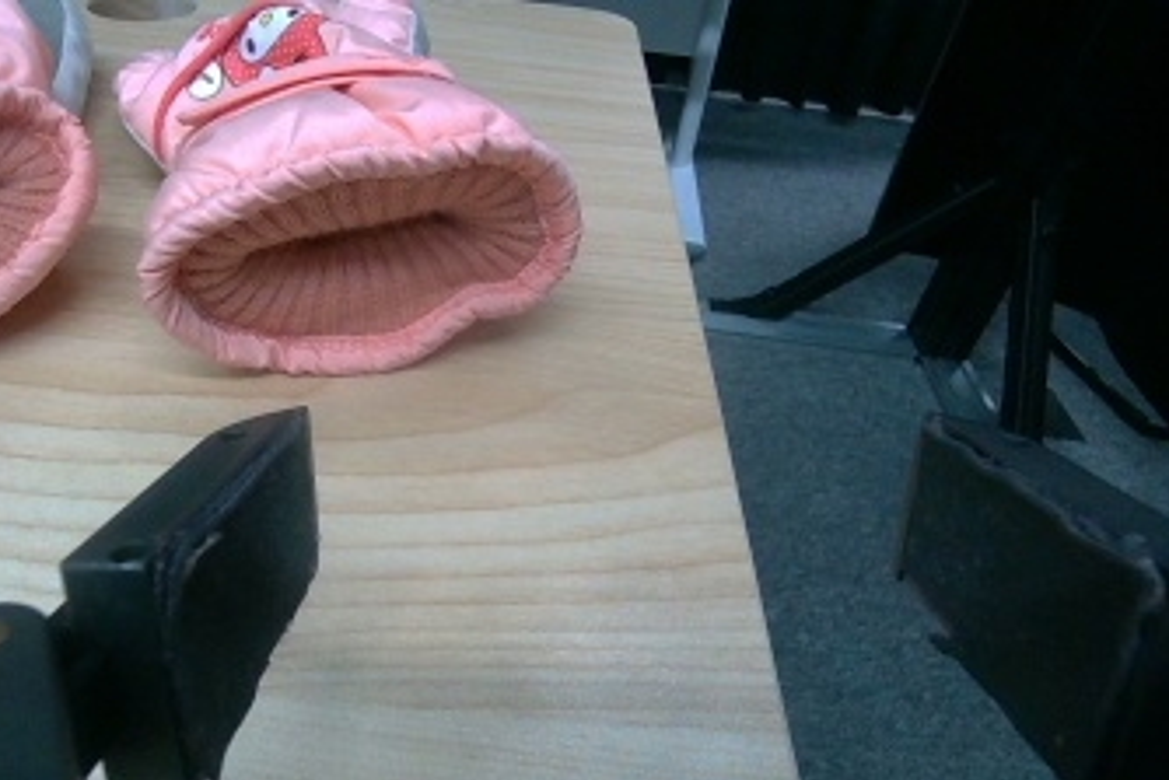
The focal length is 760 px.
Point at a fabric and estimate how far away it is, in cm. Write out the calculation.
Position in the image: (365, 222)
Opposite edges: (152, 208), (559, 157)
Apparent size = sqrt((559 - 152)**2 + (208 - 157)**2) = 410 px
Physical size ~ 8.5 cm
Depth = focal length * physical size / apparent size = 760 * 8.5 / 410 = 15.8 cm
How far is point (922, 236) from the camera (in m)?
1.106
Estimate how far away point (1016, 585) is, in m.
0.077
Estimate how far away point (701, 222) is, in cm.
145.4
